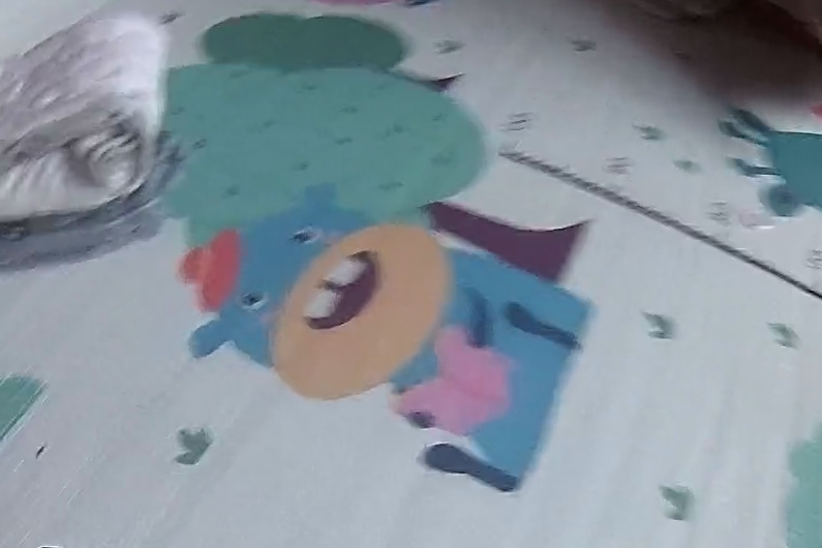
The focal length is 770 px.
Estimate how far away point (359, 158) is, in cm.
60.3
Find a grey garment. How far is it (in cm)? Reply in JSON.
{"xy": [78, 235], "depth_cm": 50.4}
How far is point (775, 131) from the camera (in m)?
0.680
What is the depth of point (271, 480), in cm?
43.3
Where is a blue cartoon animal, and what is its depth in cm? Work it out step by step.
Pixel: (341, 300)
Endpoints: (203, 247), (567, 368)
Span in the image = √((567 − 203)² + (368 − 247)²) = 384 px
Physical span ≈ 26.5 cm
Depth = focal length × physical span ÷ span in the image = 770 × 26.5 ÷ 384 = 53.1 cm
